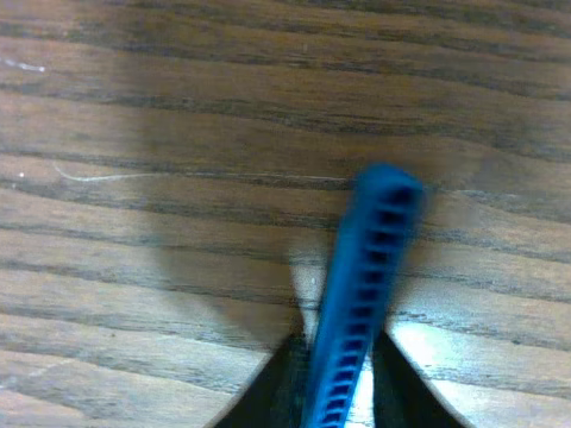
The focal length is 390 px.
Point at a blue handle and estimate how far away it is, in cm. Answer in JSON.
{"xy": [383, 212], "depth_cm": 8.0}
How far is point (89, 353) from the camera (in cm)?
9.7
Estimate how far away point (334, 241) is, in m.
0.086
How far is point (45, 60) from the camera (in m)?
0.072
